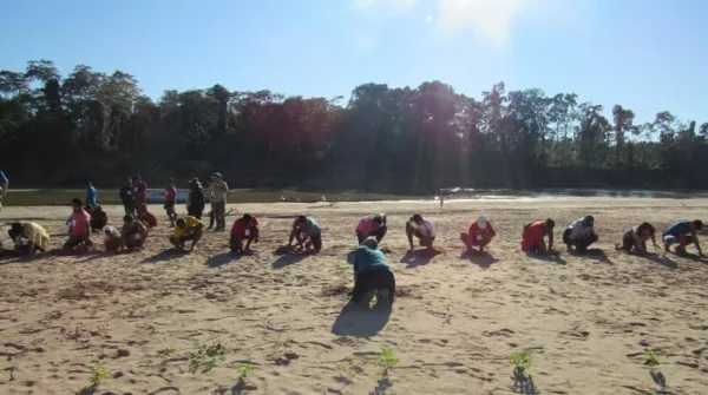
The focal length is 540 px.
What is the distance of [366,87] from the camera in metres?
65.3

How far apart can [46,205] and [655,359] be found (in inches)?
1067

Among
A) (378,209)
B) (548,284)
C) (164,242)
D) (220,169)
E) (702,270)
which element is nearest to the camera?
(548,284)

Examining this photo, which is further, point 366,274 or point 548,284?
point 548,284

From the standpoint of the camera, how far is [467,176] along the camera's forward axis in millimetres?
64375

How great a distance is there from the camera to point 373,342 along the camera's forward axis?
5844 mm

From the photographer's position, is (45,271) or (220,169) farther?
(220,169)

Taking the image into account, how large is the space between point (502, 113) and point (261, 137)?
109 ft

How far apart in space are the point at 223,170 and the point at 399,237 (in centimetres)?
4823

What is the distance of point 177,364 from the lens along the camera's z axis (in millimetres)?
5109

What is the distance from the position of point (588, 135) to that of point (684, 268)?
7336 cm

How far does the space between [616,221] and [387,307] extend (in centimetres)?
1622

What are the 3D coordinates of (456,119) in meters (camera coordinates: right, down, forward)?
(12.48, -9.52, 65.69)

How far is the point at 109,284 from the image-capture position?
331 inches

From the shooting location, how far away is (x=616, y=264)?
10.8 metres

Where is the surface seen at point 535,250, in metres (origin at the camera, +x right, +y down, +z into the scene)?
(4.10, 1.20, 12.16)

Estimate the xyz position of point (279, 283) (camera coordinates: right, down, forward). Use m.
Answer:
(-1.21, 1.39, 8.69)

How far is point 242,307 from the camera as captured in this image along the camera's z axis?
7.23 meters

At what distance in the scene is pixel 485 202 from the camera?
3378 centimetres

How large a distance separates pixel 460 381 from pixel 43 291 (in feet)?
20.9

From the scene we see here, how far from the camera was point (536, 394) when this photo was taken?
4.61 metres

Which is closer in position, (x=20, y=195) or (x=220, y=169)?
(x=20, y=195)

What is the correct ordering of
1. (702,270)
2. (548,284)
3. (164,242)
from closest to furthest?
1. (548,284)
2. (702,270)
3. (164,242)
